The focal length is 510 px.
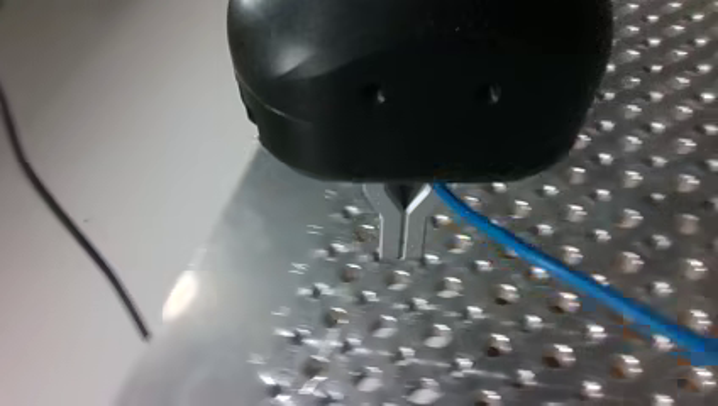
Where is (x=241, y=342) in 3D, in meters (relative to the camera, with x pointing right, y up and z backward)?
(-0.048, -0.048, -0.198)

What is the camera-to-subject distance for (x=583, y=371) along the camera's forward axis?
6.58 inches

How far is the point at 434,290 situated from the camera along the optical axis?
0.20 metres

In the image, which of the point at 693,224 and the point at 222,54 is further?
the point at 222,54

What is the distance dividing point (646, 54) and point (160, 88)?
279 millimetres

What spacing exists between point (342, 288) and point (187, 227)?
91 mm

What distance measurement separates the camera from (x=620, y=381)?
16.3 centimetres

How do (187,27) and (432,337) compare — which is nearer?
(432,337)

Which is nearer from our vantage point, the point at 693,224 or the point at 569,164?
the point at 693,224

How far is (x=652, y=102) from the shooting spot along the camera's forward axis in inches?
9.10

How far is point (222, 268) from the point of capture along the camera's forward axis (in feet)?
0.73

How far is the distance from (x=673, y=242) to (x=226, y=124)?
8.86 inches

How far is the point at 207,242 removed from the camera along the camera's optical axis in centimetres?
23.3

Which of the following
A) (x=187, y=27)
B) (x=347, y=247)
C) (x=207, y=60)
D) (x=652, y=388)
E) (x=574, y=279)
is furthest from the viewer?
(x=187, y=27)

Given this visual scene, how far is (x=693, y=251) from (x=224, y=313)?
178 millimetres

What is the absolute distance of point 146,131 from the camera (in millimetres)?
305

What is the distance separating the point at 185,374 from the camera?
0.20 metres

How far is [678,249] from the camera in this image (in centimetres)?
18.6

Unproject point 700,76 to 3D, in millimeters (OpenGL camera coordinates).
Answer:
(153, 65, -235)

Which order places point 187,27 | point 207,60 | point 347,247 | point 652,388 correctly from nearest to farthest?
1. point 652,388
2. point 347,247
3. point 207,60
4. point 187,27

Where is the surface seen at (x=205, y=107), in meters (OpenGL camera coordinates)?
(-0.094, 0.066, -0.305)

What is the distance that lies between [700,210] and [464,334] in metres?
0.10

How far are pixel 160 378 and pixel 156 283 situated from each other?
0.05 m
